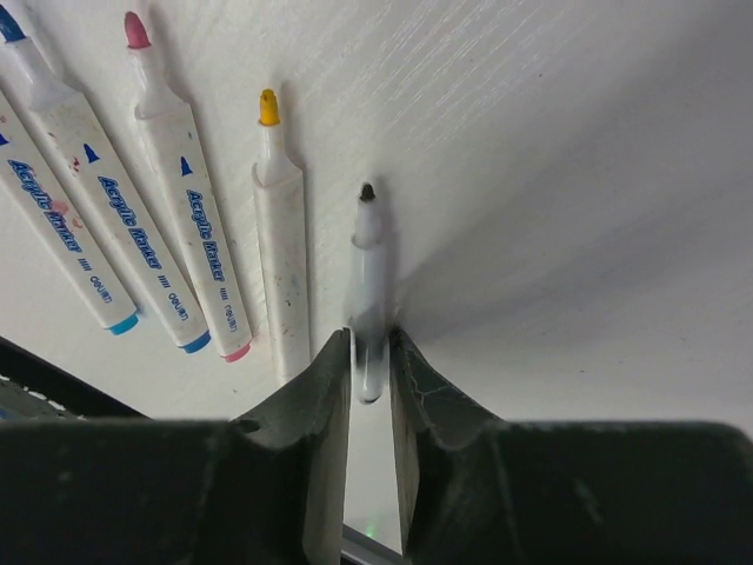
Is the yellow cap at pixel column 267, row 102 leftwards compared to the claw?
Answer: Yep
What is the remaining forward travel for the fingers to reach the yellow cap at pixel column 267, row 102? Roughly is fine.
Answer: The yellow cap at pixel column 267, row 102: 1 centimeter.
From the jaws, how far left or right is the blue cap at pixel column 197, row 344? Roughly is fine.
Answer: From here, 6 centimeters to the left.
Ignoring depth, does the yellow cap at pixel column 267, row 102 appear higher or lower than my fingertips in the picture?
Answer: The yellow cap at pixel column 267, row 102 is higher in the picture.
